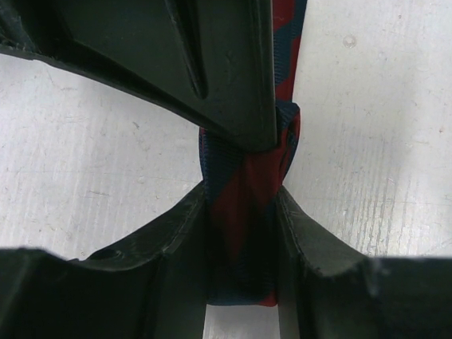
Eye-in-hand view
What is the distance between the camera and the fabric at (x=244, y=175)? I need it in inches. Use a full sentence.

Seen from the camera, the fabric lies at a depth of 4.7 inches.

